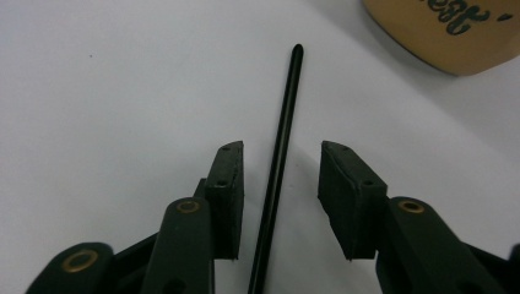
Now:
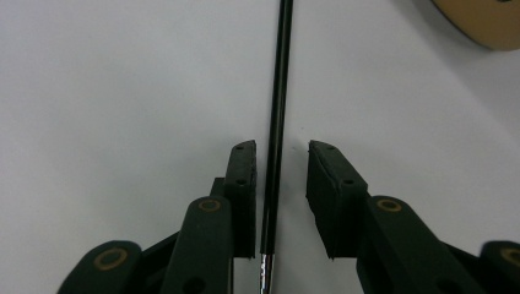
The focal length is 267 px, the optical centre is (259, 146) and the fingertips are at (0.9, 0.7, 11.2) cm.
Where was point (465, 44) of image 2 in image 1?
[432, 73]
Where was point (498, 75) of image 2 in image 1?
[468, 97]
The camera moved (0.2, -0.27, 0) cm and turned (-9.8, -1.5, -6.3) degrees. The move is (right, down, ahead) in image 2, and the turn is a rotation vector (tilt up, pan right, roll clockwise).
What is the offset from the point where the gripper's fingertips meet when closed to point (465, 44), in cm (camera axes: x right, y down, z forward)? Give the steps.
In image 1: (432, 73)
Lens distortion: small
With the camera's turn undone = (432, 73) rotated by (9.8, 1.5, 6.3) degrees = (463, 41)
Shift in y = 41 - 44 = -3 px, too small to triangulate
Depth ≈ 12.1 cm
Right of the camera = (x - centre x) * depth / focal length = (465 - 259) * 12.1 / 267 = 9.3 cm
Down from the camera = (y - centre y) * depth / focal length = (44 - 146) * 12.1 / 267 = -4.6 cm
Offset = (right, down, depth) - fingertips = (9.3, -4.6, 12.1) - (0.9, 0.7, 11.2) = (8.4, -5.3, 0.9) cm
Between the fingers? no
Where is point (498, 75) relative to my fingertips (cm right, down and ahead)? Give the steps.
In image 1: (468, 97)
Lens distortion: small
With the camera's turn undone = (468, 97) rotated by (9.8, 1.5, 6.3) degrees = (495, 72)
Shift in x = 495 - 498 = -3 px, too small to triangulate
Depth ≈ 12.1 cm
Right of the camera = (x - centre x) * depth / focal length = (498 - 259) * 12.1 / 267 = 10.8 cm
Down from the camera = (y - centre y) * depth / focal length = (75 - 146) * 12.1 / 267 = -3.2 cm
Offset = (right, down, depth) - fingertips = (10.8, -3.2, 12.1) - (0.9, 0.7, 11.2) = (9.9, -3.9, 0.9) cm
Between the fingers? no
